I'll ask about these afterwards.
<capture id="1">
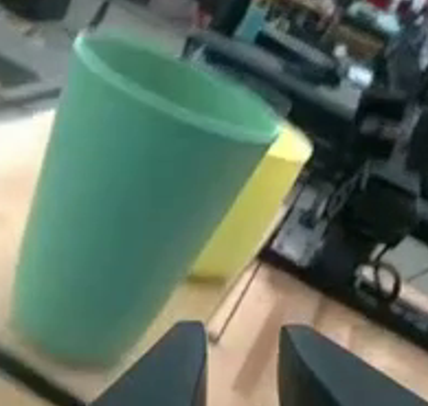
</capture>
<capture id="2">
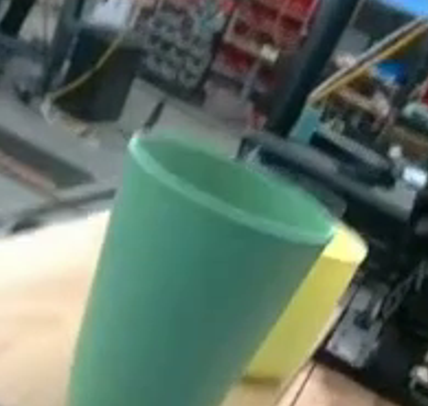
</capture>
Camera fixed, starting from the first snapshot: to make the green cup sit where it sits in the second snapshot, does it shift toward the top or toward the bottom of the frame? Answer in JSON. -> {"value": "toward the bottom"}
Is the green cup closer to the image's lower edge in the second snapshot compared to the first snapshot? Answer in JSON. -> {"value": "yes"}
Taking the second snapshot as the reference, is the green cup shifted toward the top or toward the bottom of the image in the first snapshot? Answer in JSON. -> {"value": "toward the top"}
